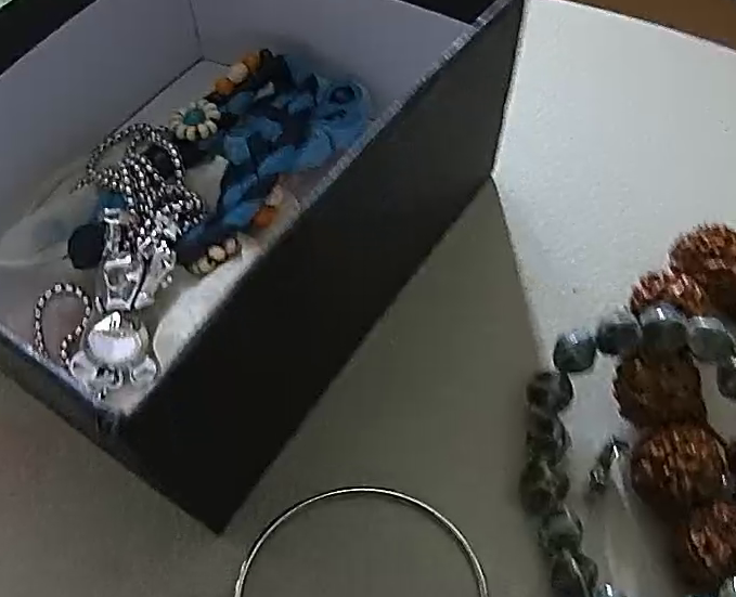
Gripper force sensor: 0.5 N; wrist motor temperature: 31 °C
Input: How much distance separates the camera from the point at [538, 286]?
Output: Around 14.1cm
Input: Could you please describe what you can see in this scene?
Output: An open box with dark outer sides and a pale interior holds a tangle of jewellery, including silver ball chains and a braided blue and black piece with beads. On the pale surface outside it are a thin metal ring, a loop of grey-green round beads and some rough brown beads.
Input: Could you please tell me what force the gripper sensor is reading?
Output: The gripper force sensor is reading 0.5 N.
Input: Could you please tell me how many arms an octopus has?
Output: An octopus has eight arms.
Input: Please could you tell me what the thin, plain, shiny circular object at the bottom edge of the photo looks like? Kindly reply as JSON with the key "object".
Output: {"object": "thin metal bangle or hoop"}
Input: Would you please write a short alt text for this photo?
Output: Assorted beaded and metal jewellery lies in and beside an open dark box on a pale surface.
